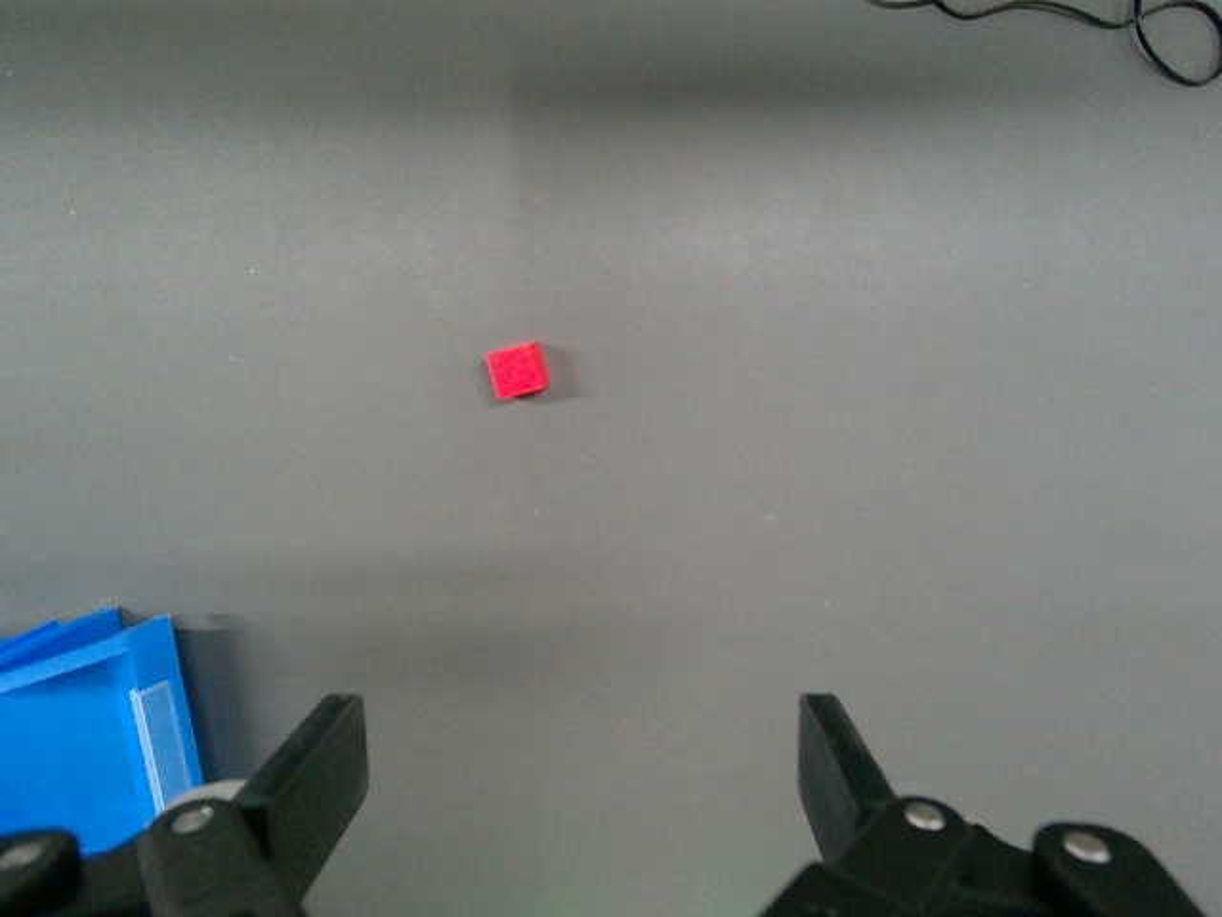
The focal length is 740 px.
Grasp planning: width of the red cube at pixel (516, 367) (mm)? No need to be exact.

41

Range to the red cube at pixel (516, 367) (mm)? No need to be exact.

554

